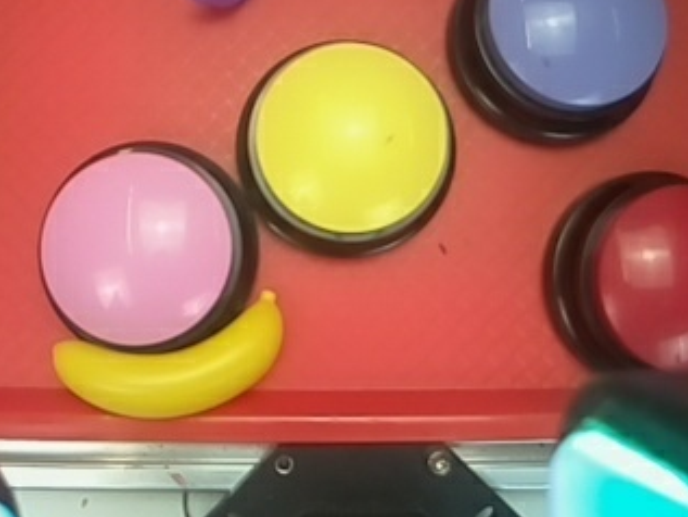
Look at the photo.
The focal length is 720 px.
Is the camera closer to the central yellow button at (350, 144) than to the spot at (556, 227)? yes
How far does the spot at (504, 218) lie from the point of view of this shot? 30 centimeters
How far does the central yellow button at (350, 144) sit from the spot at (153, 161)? 7 centimeters
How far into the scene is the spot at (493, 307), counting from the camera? 29 centimeters
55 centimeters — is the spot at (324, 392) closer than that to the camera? yes
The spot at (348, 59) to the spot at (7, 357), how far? 18 centimeters
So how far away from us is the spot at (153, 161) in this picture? 25 centimeters
